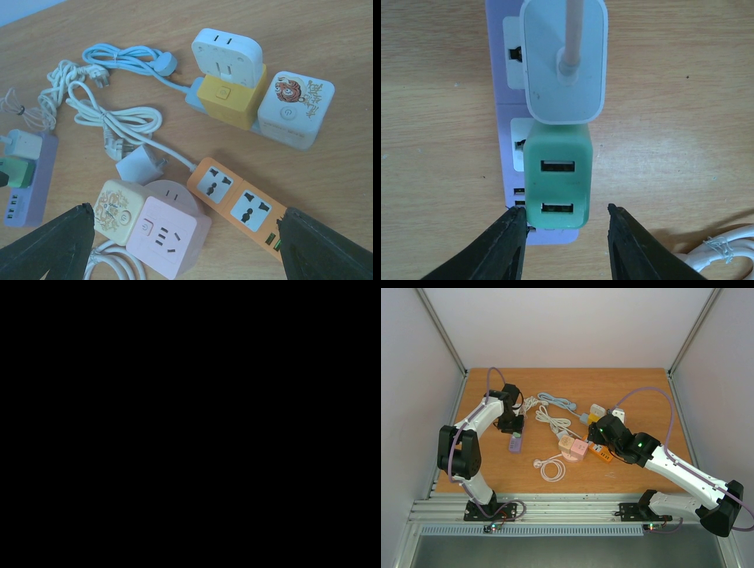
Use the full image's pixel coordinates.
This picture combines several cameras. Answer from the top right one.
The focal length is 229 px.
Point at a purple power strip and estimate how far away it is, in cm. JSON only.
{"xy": [505, 116], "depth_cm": 12.4}
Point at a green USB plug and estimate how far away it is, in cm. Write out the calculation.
Pixel: (557, 180)
Opposite edges: (524, 174), (590, 177)
Size in the image = √((590 - 524)² + (177 - 174)²) = 66 px
True size ≈ 2.6 cm
Depth = focal length · true size / size in the image = 229 · 2.6 / 66 = 9.0 cm
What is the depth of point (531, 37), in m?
0.071
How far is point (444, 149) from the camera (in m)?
0.162
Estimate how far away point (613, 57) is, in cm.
14.4
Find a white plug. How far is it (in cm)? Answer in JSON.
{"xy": [564, 64], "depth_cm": 7.4}
